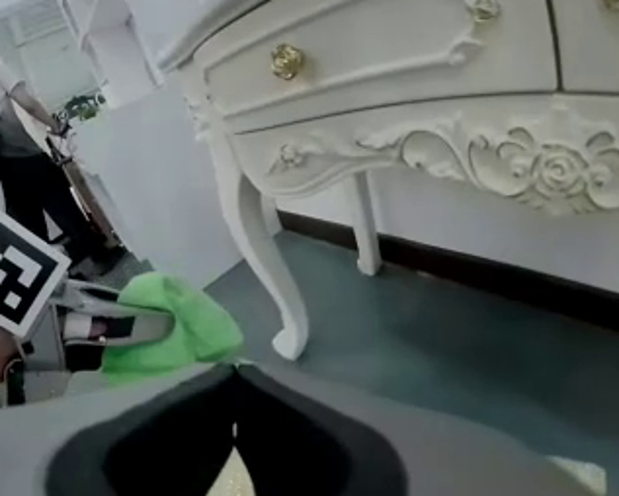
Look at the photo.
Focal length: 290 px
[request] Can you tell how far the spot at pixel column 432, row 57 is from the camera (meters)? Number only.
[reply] 0.193
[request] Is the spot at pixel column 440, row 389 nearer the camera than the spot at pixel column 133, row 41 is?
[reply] Yes
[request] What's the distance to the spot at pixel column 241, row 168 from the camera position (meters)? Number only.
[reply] 0.463
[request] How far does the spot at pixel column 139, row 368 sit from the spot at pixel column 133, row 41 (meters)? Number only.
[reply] 1.818
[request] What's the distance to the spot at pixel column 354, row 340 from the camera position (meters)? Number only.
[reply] 0.822
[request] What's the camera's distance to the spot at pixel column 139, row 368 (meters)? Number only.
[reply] 0.241
